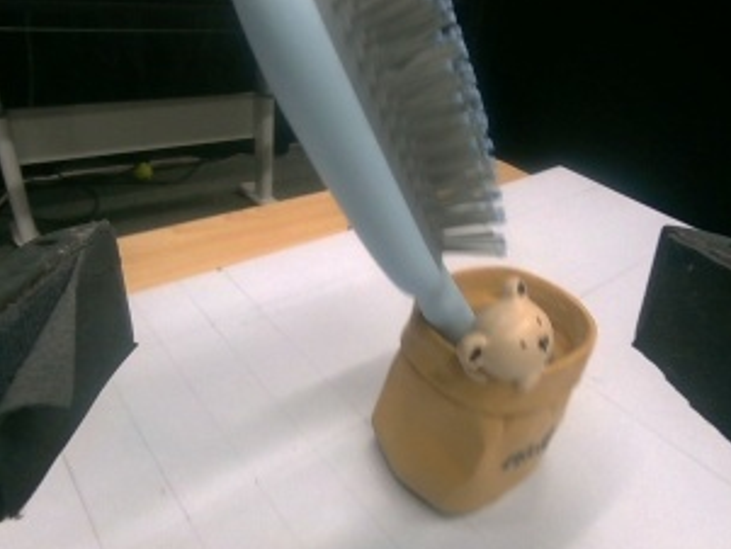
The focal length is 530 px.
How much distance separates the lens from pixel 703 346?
0.269 feet

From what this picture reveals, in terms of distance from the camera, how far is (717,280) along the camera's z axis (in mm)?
79

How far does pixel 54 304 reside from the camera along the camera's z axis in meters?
0.070

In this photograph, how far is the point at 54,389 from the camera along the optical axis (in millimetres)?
70

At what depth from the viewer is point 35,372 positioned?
0.215 ft

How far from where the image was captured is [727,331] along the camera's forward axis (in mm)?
78

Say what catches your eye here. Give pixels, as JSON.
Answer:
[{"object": "pouch", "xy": [479, 411]}]

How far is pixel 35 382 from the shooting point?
66 mm

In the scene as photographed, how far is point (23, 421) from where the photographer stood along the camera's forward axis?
2.50 inches
